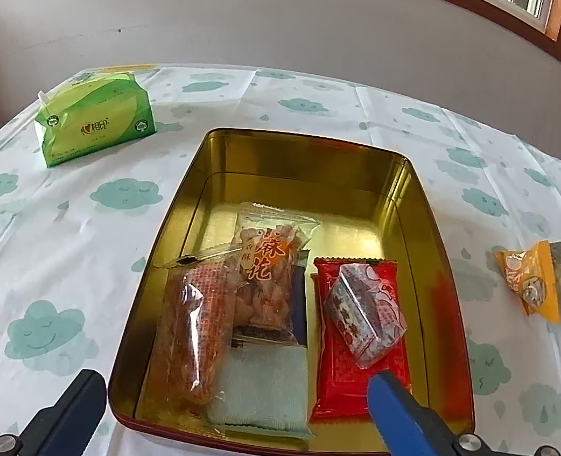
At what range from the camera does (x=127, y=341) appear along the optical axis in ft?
0.439

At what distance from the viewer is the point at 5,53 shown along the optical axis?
1067mm

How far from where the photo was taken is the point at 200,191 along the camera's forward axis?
26.5 cm

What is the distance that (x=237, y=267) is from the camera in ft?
0.604

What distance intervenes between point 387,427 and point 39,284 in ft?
0.813

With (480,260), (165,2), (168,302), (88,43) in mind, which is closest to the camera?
(168,302)

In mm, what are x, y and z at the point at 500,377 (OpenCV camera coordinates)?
(169, 100, 189)

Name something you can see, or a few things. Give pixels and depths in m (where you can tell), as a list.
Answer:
- loose snacks (532, 279)
- gold tin (346, 167): 0.290 m
- red pack (345, 380): 0.167 m
- green tissue pack (93, 118): 0.304 m

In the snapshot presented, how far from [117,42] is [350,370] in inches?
56.24

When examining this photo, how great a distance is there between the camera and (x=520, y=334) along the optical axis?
0.713 ft

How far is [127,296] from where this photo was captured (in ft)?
0.672

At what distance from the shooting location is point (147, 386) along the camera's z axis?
15.7 cm

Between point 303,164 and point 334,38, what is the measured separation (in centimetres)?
98.6

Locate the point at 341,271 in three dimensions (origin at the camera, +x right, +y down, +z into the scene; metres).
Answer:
(0.034, 0.024, 0.183)

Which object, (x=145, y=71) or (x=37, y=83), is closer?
(x=145, y=71)

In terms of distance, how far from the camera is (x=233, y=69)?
53.8 centimetres

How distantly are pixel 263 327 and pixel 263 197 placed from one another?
141 millimetres

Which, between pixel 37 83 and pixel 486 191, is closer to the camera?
pixel 486 191
